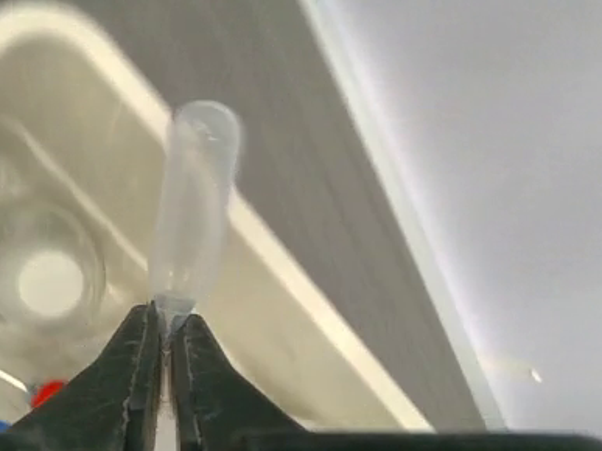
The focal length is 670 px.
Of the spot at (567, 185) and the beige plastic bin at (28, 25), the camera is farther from the spot at (567, 185).
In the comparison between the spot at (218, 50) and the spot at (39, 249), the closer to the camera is the spot at (39, 249).
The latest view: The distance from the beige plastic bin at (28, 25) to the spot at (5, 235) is 6.3 in.
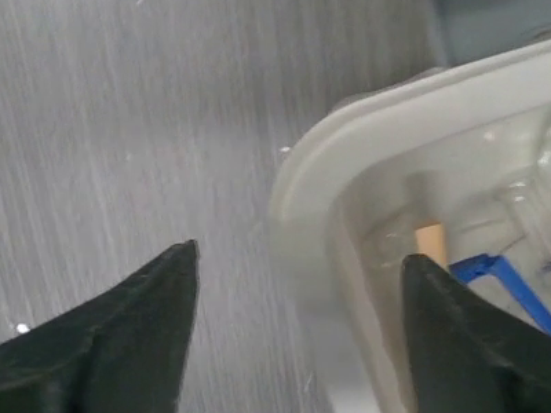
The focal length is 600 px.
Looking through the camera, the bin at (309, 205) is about 5.4 in away.
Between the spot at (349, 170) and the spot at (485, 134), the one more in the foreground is the spot at (349, 170).
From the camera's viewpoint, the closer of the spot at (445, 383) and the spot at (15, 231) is the spot at (445, 383).
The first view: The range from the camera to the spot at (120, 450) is 2.9 in.
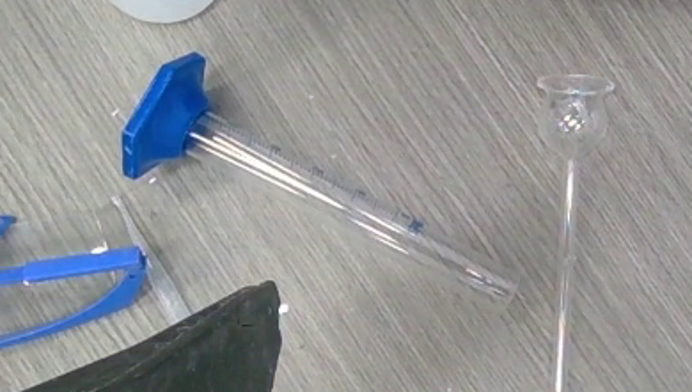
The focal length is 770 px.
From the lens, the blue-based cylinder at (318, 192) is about 13.9 in away.
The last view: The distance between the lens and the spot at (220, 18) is 14.6 in.
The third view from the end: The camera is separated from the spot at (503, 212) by 18.9 in.
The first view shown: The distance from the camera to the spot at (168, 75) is 16.2 in.
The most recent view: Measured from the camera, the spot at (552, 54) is 13.9 in away.
